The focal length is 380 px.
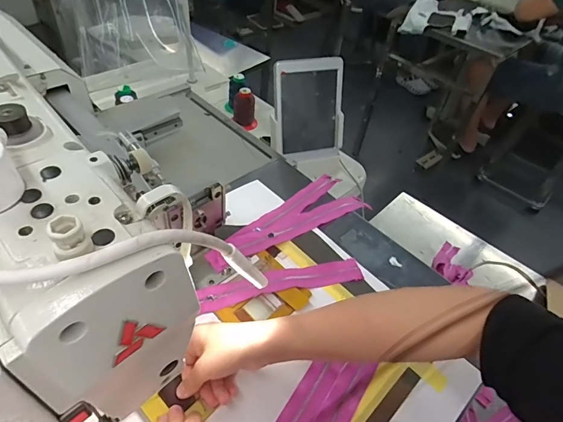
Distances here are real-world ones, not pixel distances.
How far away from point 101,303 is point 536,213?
89.99 inches

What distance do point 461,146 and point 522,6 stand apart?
0.763m

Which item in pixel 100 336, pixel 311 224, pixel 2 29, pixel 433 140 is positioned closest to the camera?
pixel 100 336

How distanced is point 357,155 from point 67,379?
2219 mm

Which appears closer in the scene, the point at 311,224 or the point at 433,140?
the point at 311,224

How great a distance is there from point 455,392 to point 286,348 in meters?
0.227

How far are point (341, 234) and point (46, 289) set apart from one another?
450 mm

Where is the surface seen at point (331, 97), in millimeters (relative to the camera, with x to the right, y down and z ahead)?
(108, -243, 816)

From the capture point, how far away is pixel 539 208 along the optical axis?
6.464ft

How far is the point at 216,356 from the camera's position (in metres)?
0.366

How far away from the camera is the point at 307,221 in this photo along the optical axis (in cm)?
60.6

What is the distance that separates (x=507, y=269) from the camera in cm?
91.4

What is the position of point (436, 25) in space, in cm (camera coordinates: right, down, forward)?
(72.7, -87.2, 179.2)

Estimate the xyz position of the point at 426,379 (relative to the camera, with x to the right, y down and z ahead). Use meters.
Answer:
(0.171, 0.199, 0.450)

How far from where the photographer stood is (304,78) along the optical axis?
29.91 inches

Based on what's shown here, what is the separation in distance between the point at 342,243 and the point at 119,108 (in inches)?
21.45

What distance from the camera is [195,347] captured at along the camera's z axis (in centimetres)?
39.6

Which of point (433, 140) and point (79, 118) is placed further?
point (433, 140)

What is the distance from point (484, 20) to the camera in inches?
74.94

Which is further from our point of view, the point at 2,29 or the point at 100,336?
the point at 2,29

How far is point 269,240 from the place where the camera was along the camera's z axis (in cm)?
55.9

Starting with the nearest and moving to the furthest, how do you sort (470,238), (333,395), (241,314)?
(333,395), (241,314), (470,238)

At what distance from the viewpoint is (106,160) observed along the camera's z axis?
28.3cm
